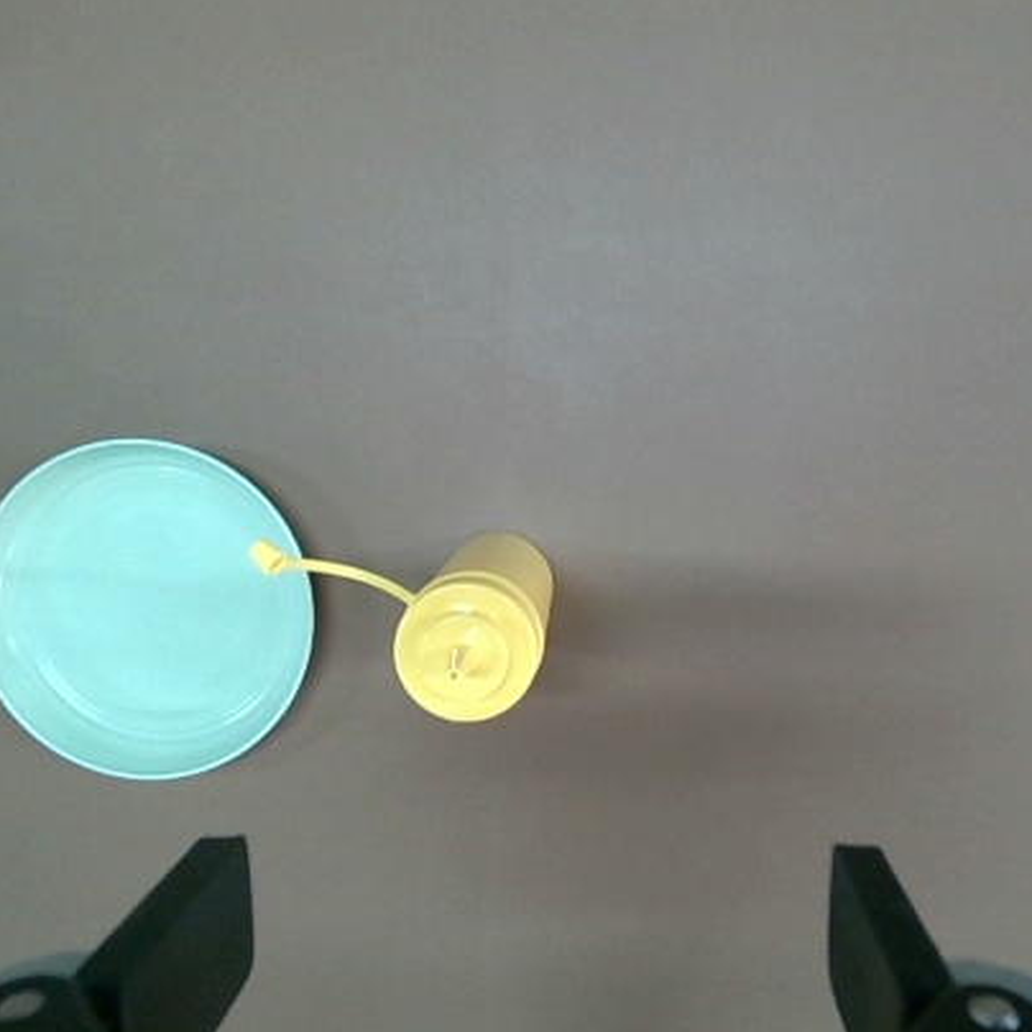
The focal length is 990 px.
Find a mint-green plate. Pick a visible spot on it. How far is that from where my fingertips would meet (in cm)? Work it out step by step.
Where the fingertips would meet: at (549, 870), depth ≈ 16.4 cm
Mint-green plate: at (134, 634), depth ≈ 58.1 cm
Forward = object depth − fingertip depth = 58.1 − 16.4 = 41.7 cm
Right of the fingertips ≈ -27.3 cm
Down from the fingertips ≈ 1.4 cm
Straight-line distance = √(forward² + right² + down²) = √(41.7² + (-27.3)² + 1.4²) = 49.9 cm
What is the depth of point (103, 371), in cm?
57.3
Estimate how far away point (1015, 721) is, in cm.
58.8
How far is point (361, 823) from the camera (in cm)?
59.9
